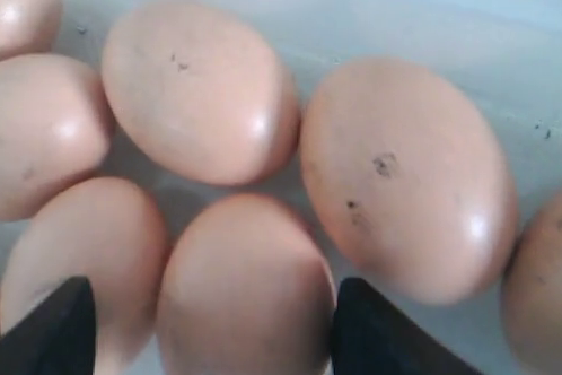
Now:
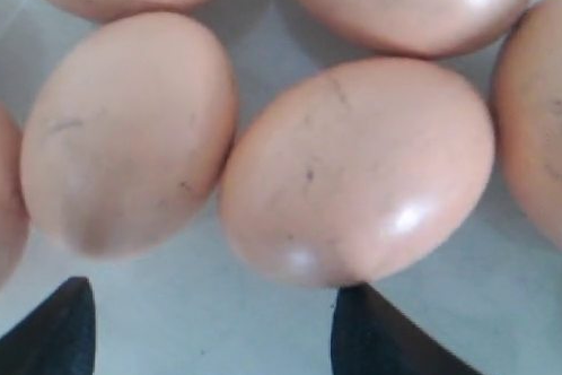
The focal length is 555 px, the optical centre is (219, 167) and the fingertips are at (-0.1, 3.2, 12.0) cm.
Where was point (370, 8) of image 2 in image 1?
[186, 153]
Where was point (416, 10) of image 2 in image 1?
[215, 149]
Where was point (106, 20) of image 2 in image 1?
[34, 211]
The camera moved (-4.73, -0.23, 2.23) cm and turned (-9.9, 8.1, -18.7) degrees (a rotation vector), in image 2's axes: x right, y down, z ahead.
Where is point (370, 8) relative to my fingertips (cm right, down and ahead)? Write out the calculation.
Match in image 1: (186, 153)
Lens distortion: small
Without the rotation = (186, 153) rotated by (9.9, -8.1, 18.7) degrees = (128, 33)
Disparity in x = 128 - 370 = -242 px
Pixels from centre = 128 - 219 = -91 px
Depth = (focal length * move right - pixels from centre * move ahead) / disparity = (555 * (-4.73) - (-91) * 2.23) / (-242) = (-2625.15 - (-202.93)) / (-242) = -2422.22 / (-242) = 10.0 cm
Right of the camera = (x - centre x) * depth / focal length = (370 - 219) * 10.0 / 555 = 2.7 cm
Down from the camera = (y - centre y) * depth / focal length = (8 - 167) * 10.0 / 555 = -2.9 cm
Offset = (right, down, depth) - fingertips = (2.7, -2.9, 10.0) - (-0.1, 3.2, 12.0) = (2.8, -6.1, -2.0) cm
If I closed now, would that point be between the fingertips? no
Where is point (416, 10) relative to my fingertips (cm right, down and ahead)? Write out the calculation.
Match in image 1: (215, 149)
Lens distortion: small
Without the rotation = (215, 149) rotated by (9.9, -8.1, 18.7) degrees = (158, 39)
Disparity in x = 158 - 416 = -258 px
Pixels from centre = 158 - 219 = -61 px
Depth = (focal length * move right - pixels from centre * move ahead) / disparity = (555 * (-4.73) - (-61) * 2.23) / (-258) = (-2625.15 - (-136.03)) / (-258) = -2489.12 / (-258) = 9.6 cm
Right of the camera = (x - centre x) * depth / focal length = (416 - 219) * 9.6 / 555 = 3.4 cm
Down from the camera = (y - centre y) * depth / focal length = (10 - 167) * 9.6 / 555 = -2.7 cm
Offset = (right, down, depth) - fingertips = (3.4, -2.7, 9.6) - (-0.1, 3.2, 12.0) = (3.5, -5.9, -2.4) cm
If I closed now, would that point be between the fingertips? no
